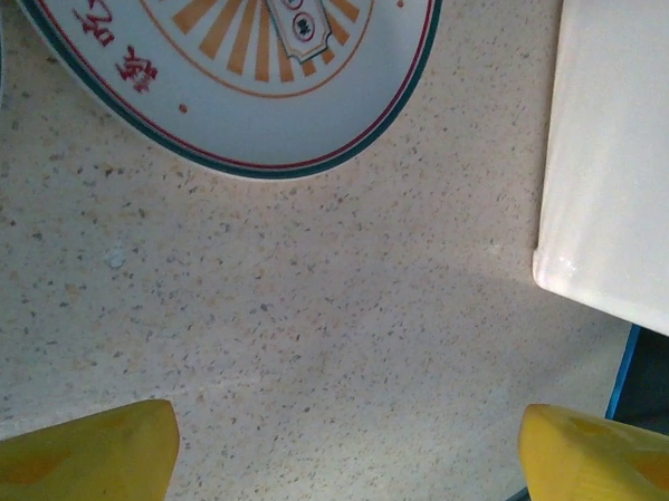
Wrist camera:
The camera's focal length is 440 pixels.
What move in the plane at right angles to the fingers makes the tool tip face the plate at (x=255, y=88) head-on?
The offset is 4 centimetres left and 6 centimetres up.
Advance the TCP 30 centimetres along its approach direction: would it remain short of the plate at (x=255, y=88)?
no
